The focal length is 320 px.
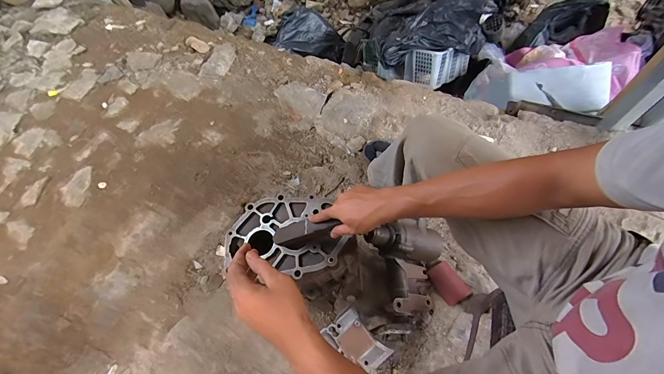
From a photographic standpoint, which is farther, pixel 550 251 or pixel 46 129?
pixel 46 129

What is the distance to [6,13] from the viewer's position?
55.08 inches

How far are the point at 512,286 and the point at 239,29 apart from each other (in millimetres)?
2346

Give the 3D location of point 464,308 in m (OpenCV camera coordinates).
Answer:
(0.323, 0.295, 0.772)

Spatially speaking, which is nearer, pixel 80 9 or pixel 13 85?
pixel 13 85

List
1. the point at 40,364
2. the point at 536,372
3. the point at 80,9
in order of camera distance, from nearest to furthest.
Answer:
the point at 536,372
the point at 40,364
the point at 80,9

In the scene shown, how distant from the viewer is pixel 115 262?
2.979ft

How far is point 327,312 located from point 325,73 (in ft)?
2.82

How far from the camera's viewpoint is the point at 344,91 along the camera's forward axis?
1.13 metres

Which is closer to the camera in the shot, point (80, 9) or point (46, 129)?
point (46, 129)

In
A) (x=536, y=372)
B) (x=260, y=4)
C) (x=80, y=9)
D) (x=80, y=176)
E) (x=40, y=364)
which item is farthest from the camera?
(x=260, y=4)

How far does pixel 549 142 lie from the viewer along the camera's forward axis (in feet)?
3.07

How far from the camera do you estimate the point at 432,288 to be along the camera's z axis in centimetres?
81.0

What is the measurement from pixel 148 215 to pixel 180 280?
234 mm

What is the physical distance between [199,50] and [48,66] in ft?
1.91

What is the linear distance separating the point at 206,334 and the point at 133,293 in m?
0.23

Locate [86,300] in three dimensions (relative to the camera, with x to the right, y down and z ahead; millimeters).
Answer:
(-669, 309, 864)

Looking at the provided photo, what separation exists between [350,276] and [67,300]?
2.540ft

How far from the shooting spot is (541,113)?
100.6 centimetres

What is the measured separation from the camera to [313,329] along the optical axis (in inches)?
13.48

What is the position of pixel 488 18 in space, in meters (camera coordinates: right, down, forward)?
(0.570, -0.615, 1.155)

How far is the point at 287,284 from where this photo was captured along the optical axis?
1.209ft

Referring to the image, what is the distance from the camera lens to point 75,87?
1197mm
